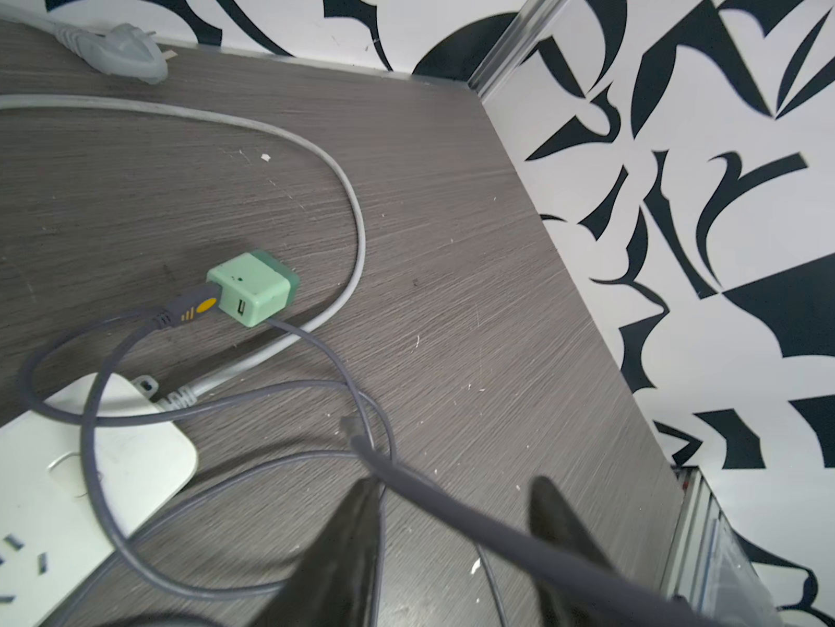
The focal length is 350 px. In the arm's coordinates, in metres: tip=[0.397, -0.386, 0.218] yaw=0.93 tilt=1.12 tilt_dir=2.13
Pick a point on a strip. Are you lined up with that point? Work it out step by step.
Strip: pixel (72, 478)
Where the gripper would land if lowered straight down: (270, 511)
Offset right in the picture ≈ -0.098 m
Offset up in the picture ≈ 0.012 m
Picture right, in the arm's axes = (cos(yaw), sin(yaw)) = (cos(0.93), sin(0.93)) = (0.598, 0.802)
Picture up, in the arm's axes = (-sin(yaw), cos(yaw)) = (-0.802, 0.598)
Move = offset right × picture right + offset up × picture up = -0.098 × (0.598, 0.802) + 0.012 × (-0.802, 0.598) = (-0.068, -0.071) m
Target = tip + move = (0.397, -0.386) + (-0.068, -0.071) = (0.329, -0.457) m
Length of the move = √((-0.068)² + (-0.071)²) = 0.098 m
Lined up (within 0.02 m)? 0.098 ≥ 0.02, so no
